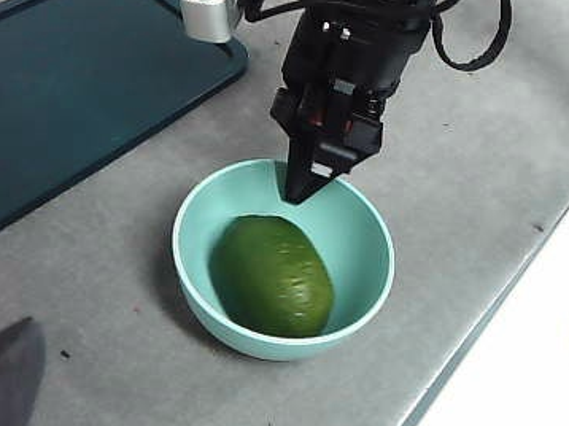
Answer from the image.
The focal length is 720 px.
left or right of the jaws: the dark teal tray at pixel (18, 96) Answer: left
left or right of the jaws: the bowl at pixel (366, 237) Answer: right
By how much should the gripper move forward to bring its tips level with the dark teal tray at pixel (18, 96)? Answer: 36.3 centimetres
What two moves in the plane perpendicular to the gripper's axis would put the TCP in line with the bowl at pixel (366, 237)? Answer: right by 2.9 centimetres; down by 11.6 centimetres
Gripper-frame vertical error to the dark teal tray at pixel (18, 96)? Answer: down by 5.8 centimetres
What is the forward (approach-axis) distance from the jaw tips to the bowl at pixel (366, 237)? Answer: 26.7 centimetres
